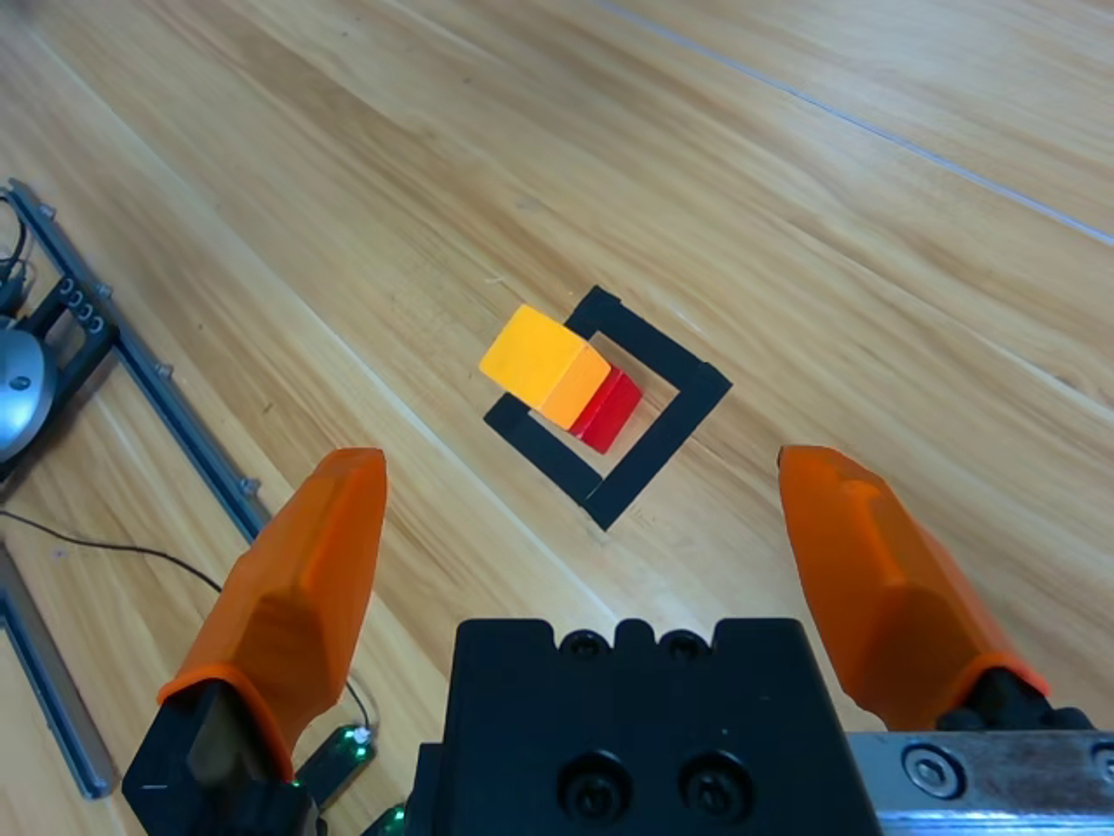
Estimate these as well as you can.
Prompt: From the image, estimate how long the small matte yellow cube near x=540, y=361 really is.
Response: 2.1 inches.

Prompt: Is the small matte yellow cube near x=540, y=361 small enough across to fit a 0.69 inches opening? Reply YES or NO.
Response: NO.

